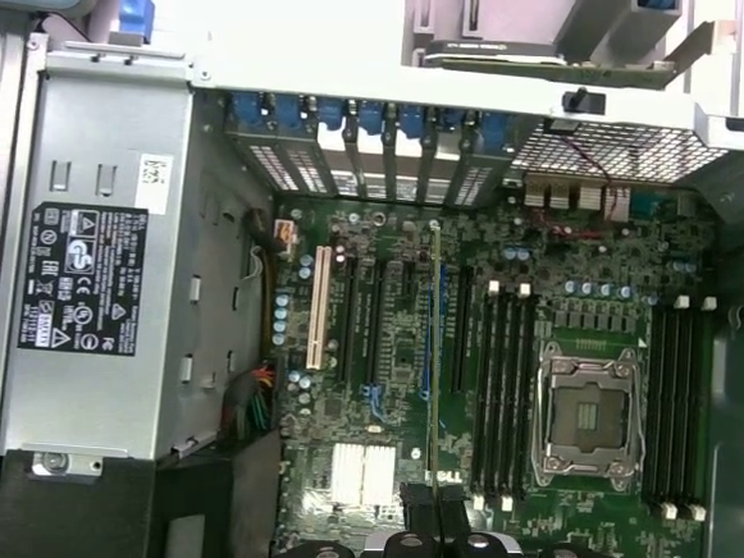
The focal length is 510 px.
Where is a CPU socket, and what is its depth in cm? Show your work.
Pixel: (587, 422)
Opposite edges: (585, 475), (593, 359)
Apparent size = √((593 - 585)² + (475 - 359)²) = 116 px
Actual size ≈ 8.2 cm
Distance from the camera = focal length · actual size / apparent size = 510 · 8.2 / 116 = 36.1 cm
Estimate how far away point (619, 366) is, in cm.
35.8
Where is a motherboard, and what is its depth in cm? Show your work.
Pixel: (570, 303)
Opposite edges: (276, 371), (703, 390)
Apparent size = √((703 - 276)² + (390 - 371)²) = 427 px
Actual size ≈ 30.5 cm
Distance from the camera = focal length · actual size / apparent size = 510 · 30.5 / 427 = 36.4 cm
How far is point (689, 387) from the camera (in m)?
0.362
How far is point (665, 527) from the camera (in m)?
0.358
